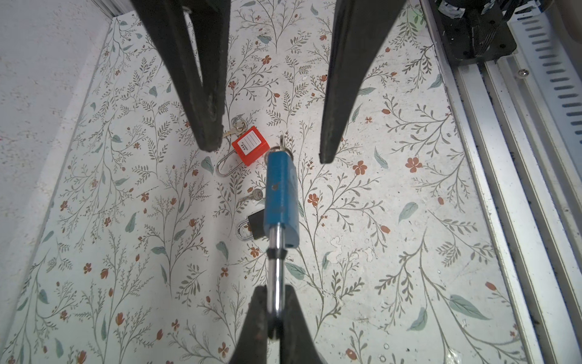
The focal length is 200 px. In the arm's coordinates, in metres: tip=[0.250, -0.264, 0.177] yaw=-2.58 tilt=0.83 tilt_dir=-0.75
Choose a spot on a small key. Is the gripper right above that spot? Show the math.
Small key: pixel (255, 195)
Where the gripper would land: (309, 270)
Gap right in the picture ≈ -0.071 m
Gap up in the picture ≈ 0.096 m
Picture right, in the arm's axes = (cos(yaw), sin(yaw)) = (cos(-2.58), sin(-2.58)) = (-0.846, -0.533)
Picture up, in the arm's axes = (-sin(yaw), cos(yaw)) = (0.533, -0.846)
Move = gap right × picture right + gap up × picture up = -0.071 × (-0.846, -0.533) + 0.096 × (0.533, -0.846) = (0.111, -0.043) m
Goal = tip + move = (0.250, -0.264) + (0.111, -0.043) = (0.361, -0.307) m
Distance to move = √(0.111² + (-0.043)²) = 0.119 m
Lined up (within 0.02 m)? 0.119 ≥ 0.02, so no
